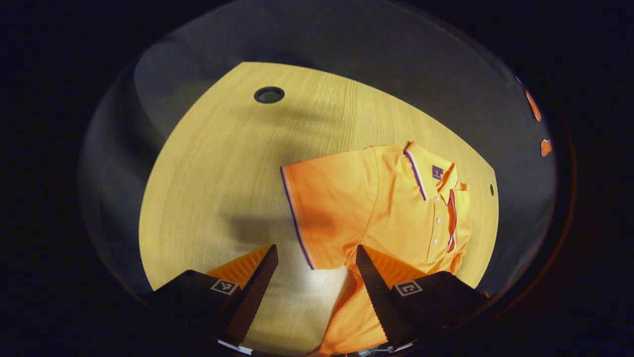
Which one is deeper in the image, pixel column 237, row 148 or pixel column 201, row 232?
pixel column 237, row 148
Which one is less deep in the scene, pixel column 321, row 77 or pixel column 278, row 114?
pixel column 278, row 114
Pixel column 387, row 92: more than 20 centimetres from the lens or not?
yes
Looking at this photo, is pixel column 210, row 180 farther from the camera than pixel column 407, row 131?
no
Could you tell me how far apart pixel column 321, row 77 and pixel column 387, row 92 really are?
18.0 centimetres
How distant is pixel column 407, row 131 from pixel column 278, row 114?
26.2 centimetres
